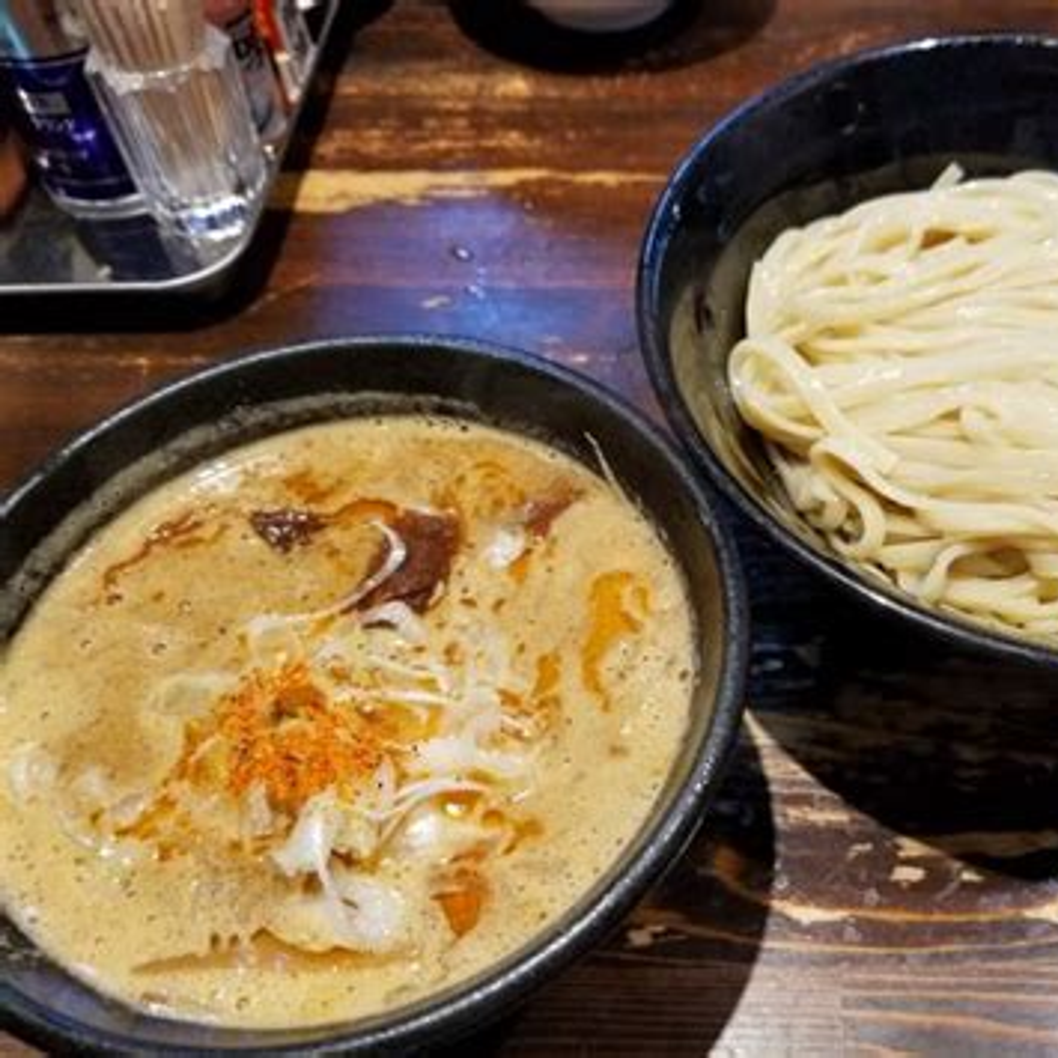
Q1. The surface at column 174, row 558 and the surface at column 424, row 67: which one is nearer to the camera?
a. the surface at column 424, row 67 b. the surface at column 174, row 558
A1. b

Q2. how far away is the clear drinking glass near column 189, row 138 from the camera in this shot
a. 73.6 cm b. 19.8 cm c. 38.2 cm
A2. a

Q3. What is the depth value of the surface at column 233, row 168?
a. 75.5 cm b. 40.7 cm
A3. a

